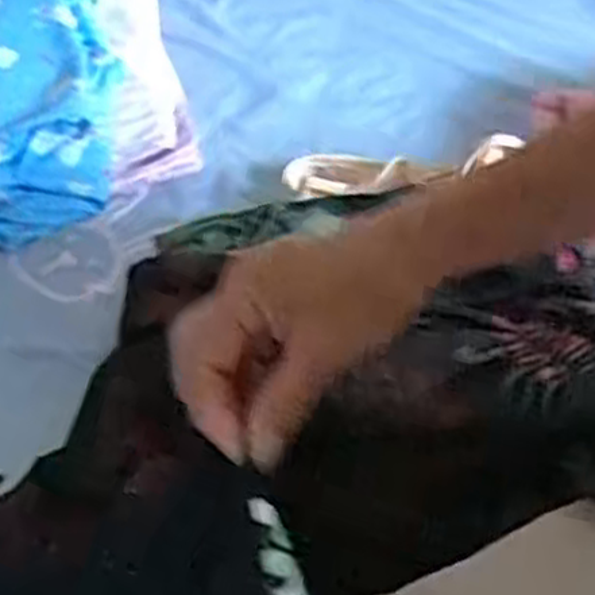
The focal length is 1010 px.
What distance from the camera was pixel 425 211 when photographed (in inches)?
16.78

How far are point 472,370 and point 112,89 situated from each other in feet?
1.174

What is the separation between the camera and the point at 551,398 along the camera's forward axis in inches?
21.69

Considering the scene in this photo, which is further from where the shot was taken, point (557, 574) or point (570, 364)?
point (570, 364)

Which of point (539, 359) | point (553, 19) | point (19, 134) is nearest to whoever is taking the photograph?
point (539, 359)

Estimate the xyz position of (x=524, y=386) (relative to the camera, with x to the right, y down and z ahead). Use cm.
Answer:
(12.4, 4.8, 55.0)

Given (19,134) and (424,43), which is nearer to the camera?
(19,134)

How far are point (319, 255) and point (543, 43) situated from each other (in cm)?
50.7

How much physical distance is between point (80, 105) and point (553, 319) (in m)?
0.358

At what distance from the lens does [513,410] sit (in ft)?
1.816

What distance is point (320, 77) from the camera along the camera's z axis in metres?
0.820

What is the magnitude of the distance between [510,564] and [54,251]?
402 mm

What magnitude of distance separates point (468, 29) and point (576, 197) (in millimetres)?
478

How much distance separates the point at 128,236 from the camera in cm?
71.1

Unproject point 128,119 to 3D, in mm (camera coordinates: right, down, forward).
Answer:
(-126, -133, 751)

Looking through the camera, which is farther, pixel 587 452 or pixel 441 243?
pixel 587 452

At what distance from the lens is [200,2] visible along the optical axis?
88.9 cm

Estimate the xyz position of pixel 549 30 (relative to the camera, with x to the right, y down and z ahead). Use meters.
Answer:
(0.218, -0.230, 0.861)

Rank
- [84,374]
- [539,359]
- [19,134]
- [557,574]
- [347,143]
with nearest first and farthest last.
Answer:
[557,574] → [539,359] → [84,374] → [19,134] → [347,143]

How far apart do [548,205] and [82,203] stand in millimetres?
392

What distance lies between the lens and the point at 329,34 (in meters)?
0.876

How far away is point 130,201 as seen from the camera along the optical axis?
745 mm

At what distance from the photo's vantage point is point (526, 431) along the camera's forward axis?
22.05 inches
